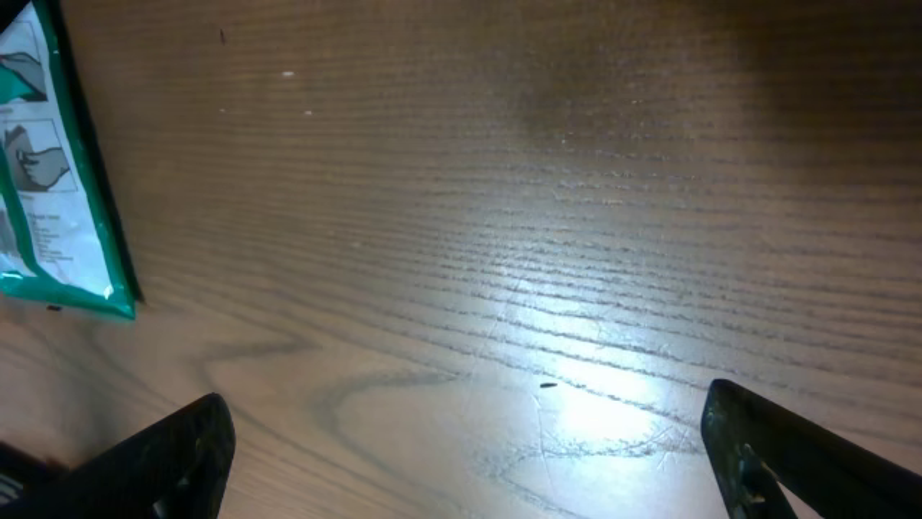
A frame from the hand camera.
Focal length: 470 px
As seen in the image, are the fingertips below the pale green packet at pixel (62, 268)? Yes.
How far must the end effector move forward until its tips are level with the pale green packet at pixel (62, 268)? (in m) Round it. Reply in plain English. The approach depth from the fingertips to the pale green packet is about 0.18 metres.
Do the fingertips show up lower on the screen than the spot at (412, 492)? No.
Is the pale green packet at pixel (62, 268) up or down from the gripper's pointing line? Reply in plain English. In gripper coordinates, the vertical direction toward the pale green packet at pixel (62, 268) is down.
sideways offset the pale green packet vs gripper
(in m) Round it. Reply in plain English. Measured left/right from the fingertips, the pale green packet sits 0.24 metres to the left.
